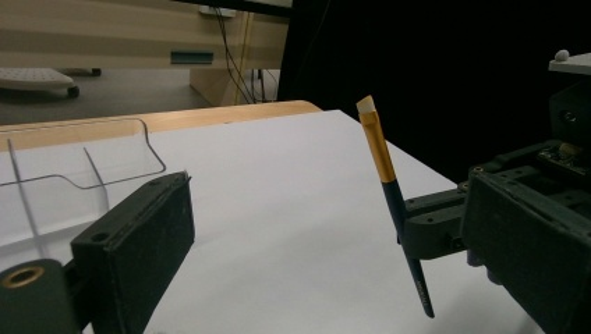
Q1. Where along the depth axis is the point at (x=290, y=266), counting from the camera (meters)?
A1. 0.292 m or so.

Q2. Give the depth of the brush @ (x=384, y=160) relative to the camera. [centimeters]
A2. It's 13.8 cm away.

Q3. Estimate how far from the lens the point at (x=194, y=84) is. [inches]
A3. The depth is 79.3 in.

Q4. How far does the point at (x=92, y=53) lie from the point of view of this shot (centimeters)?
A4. About 119.7 cm from the camera.

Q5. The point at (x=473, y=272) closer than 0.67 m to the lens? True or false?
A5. True

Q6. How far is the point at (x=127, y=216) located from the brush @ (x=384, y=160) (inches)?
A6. 4.2 in

